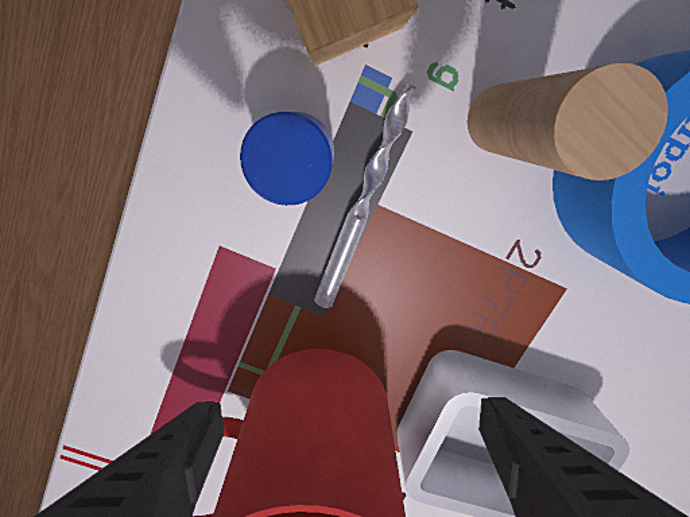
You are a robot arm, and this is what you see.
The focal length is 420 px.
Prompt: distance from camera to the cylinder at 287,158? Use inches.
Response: 6.3 in

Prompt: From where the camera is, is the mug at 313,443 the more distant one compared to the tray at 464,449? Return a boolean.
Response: false

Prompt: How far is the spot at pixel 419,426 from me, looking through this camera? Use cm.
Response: 22.4 cm

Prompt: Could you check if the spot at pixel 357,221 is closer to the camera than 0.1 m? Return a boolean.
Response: false

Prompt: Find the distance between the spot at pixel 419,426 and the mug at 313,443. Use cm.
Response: 7.8 cm

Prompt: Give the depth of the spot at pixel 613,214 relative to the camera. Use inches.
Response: 6.4 in

